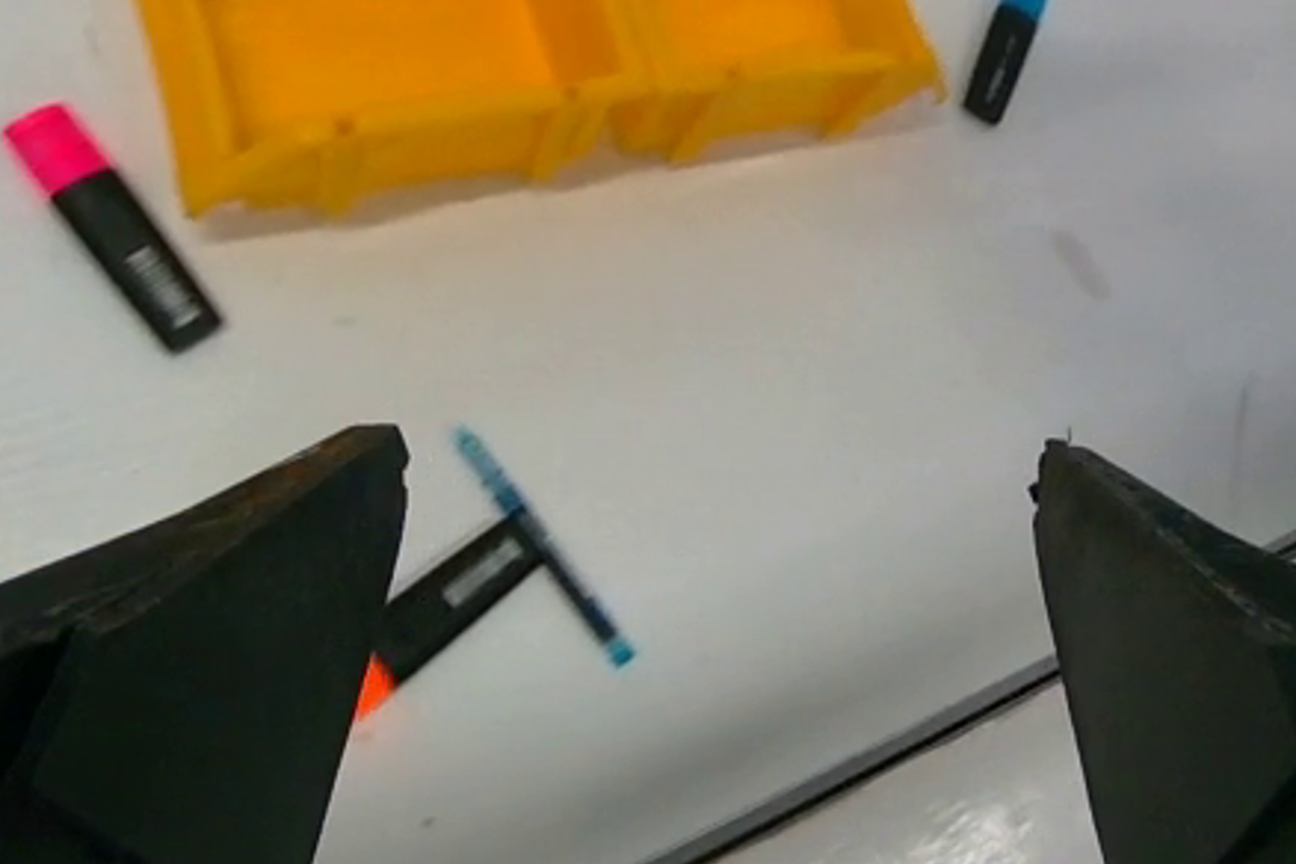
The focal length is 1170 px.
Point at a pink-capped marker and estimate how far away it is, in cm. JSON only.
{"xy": [60, 155], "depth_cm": 43.4}
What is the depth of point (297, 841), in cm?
11.8
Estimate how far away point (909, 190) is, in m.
0.600
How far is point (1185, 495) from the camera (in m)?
0.603
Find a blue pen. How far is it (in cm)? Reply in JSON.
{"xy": [474, 451], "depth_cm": 47.0}
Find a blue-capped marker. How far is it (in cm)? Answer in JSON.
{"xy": [1013, 25], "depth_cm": 64.6}
